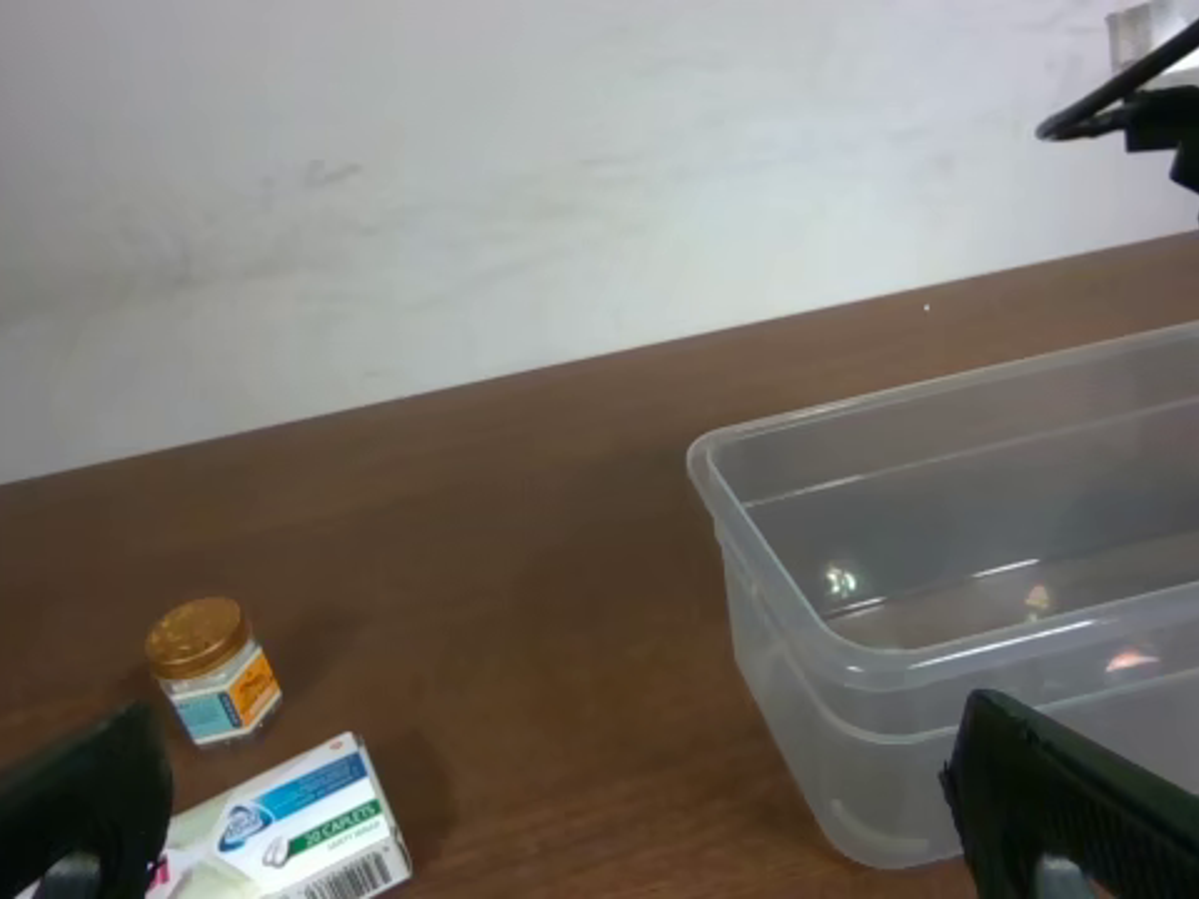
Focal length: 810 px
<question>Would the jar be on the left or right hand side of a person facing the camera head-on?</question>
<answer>Right.</answer>
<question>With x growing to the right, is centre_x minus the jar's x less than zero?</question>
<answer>No.</answer>
